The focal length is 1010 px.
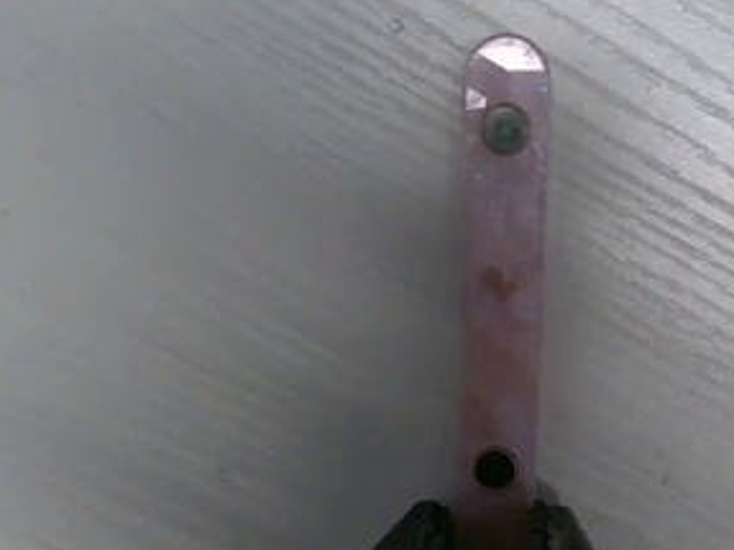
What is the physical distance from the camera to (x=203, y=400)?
0.15 meters

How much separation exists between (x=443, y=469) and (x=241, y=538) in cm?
3.2

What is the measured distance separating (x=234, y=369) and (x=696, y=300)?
66mm

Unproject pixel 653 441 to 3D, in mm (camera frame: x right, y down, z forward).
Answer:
(41, 23, 138)

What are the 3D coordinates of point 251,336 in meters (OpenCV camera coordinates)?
(-0.016, 0.009, 0.145)

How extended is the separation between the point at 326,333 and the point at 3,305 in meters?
0.04

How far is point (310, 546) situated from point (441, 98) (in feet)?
0.22

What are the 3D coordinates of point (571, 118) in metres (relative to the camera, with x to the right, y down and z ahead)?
(0.027, -0.021, 0.135)

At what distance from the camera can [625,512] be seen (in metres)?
0.14

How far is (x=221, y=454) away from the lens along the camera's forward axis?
148 millimetres

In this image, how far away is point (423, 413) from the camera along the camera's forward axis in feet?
0.47

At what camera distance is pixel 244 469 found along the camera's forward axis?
0.15 meters

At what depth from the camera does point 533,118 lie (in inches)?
5.29

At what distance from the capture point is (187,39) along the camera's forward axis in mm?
142

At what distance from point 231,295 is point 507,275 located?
39 mm

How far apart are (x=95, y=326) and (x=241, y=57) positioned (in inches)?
1.67

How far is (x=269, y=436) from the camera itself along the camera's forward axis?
14.7 centimetres

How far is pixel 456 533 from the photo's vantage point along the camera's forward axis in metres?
0.14
